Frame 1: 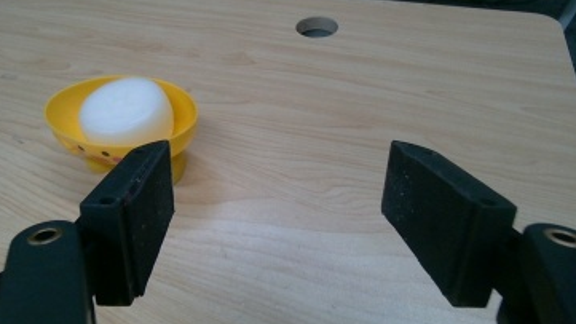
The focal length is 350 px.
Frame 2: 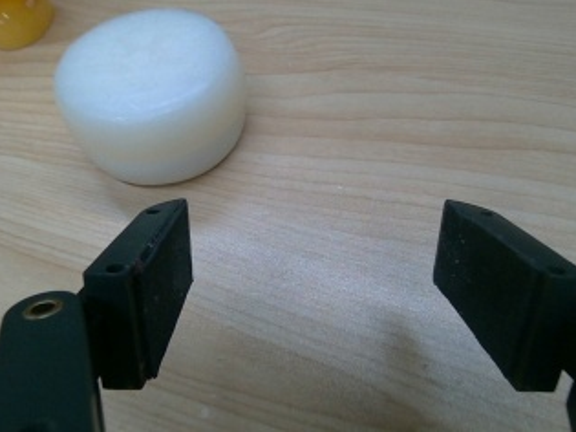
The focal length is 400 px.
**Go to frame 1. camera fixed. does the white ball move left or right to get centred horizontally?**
Right

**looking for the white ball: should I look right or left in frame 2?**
Left

